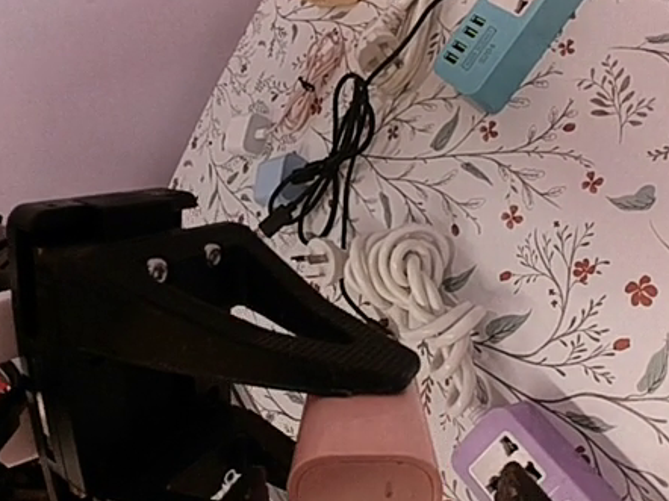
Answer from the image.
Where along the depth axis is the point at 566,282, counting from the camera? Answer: Around 26.5 cm.
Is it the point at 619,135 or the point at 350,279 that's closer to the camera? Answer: The nearer one is the point at 619,135.
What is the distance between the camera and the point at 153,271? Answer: That's 11.9 cm.
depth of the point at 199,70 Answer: Roughly 66.2 cm from the viewpoint.
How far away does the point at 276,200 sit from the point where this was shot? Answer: Roughly 43.9 cm.
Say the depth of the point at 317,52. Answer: 48.4 cm.
